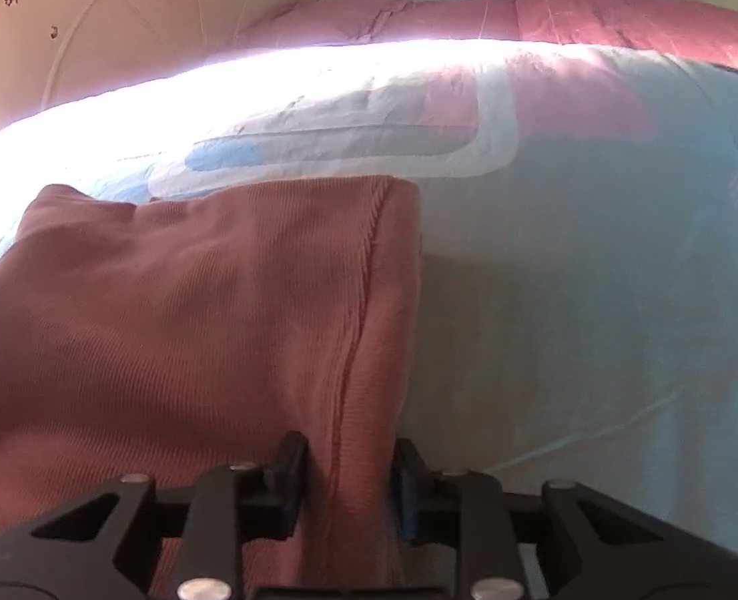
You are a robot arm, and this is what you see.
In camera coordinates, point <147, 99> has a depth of 46.9 centimetres.
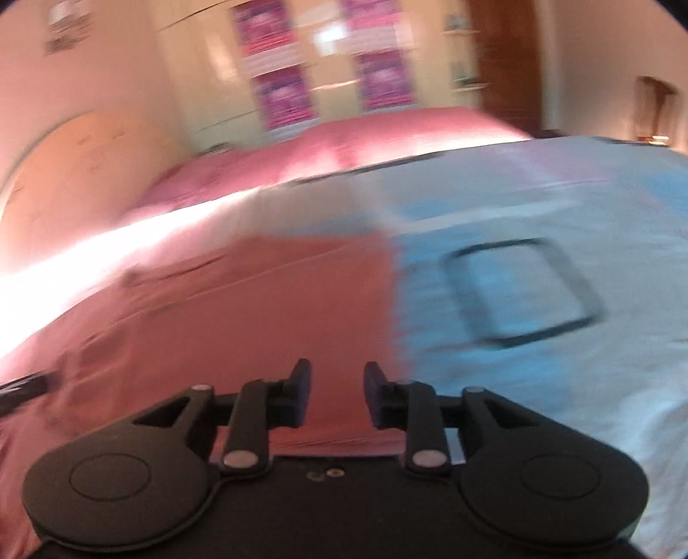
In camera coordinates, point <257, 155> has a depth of 159.9 centimetres.
